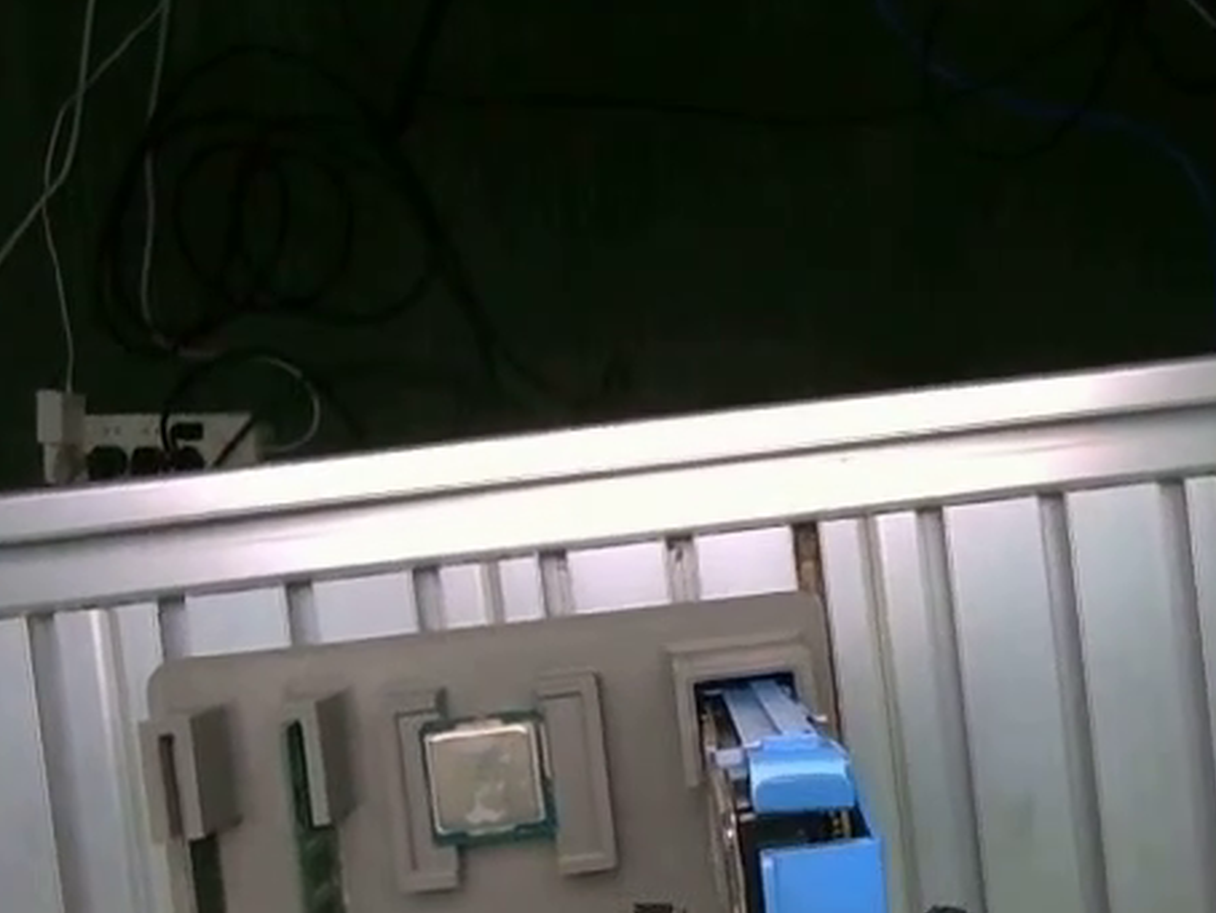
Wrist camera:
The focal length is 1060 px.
[request] Quick one: depth of the processor chip at column 483, row 761? Roughly is fine.
[reply] I'd say 310 millimeters.
[request] Width across the processor chip at column 483, row 761, please. Roughly is fine.
[reply] Looks like 34 millimeters.
